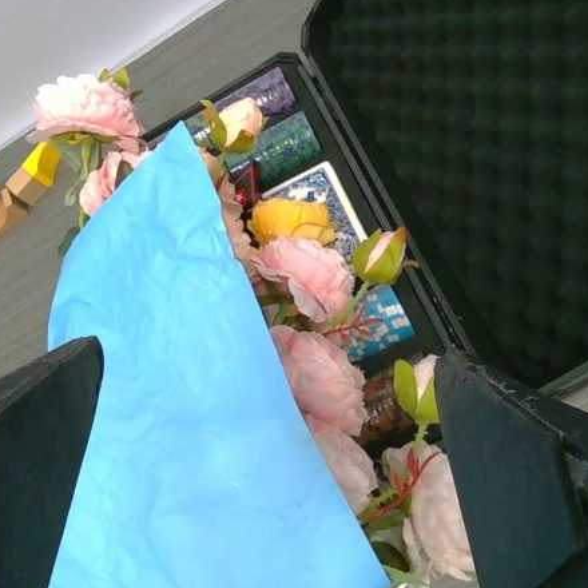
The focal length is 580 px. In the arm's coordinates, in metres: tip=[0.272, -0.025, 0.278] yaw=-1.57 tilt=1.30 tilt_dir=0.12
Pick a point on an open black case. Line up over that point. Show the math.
Open black case: at (576, 146)
Spot straight below the gripper: (399, 447)
Error right in the picture: about 0.108 m
Error up in the picture: about 0.146 m
Picture right, in the arm's axes = (cos(yaw), sin(yaw)) = (cos(-1.57), sin(-1.57)) = (0.001, -1.000)
Picture up, in the arm's axes = (-sin(yaw), cos(yaw)) = (1.000, 0.001)
Move = error right * picture right + error up * picture up = 0.108 * (0.001, -1.000) + 0.146 * (1.000, 0.001) = (0.146, -0.108) m
Target = tip + move = (0.272, -0.025) + (0.146, -0.108) = (0.418, -0.133) m
Length of the move = sqrt(0.146^2 + (-0.108)^2) = 0.182 m
Lined up before moving (within 0.02 m)? 0.182 >= 0.02, so no
